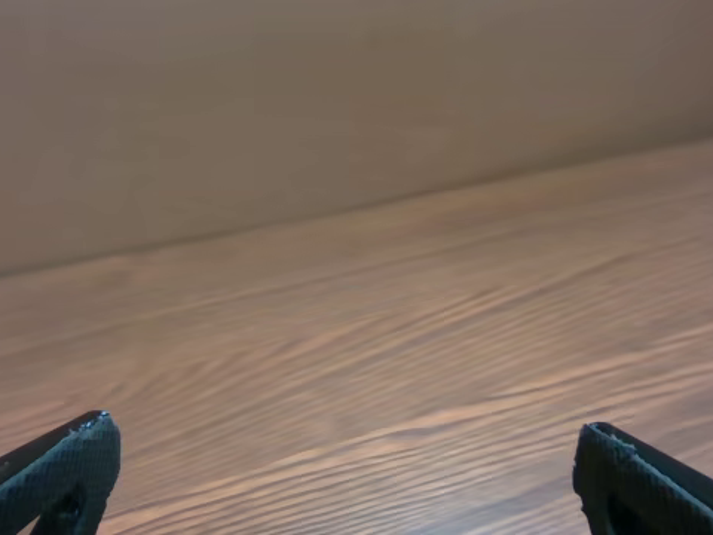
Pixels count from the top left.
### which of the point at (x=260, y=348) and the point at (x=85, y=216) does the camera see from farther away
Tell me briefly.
The point at (x=85, y=216), it's more distant.

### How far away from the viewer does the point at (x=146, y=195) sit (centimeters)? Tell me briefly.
Estimated at 56.0 cm.

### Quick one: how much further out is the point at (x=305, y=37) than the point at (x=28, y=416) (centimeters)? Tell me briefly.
Something like 17.7 cm.

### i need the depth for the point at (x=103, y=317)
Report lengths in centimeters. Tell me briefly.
Depth: 46.0 cm.

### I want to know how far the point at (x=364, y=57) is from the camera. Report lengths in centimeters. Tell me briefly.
56.0 cm, roughly.

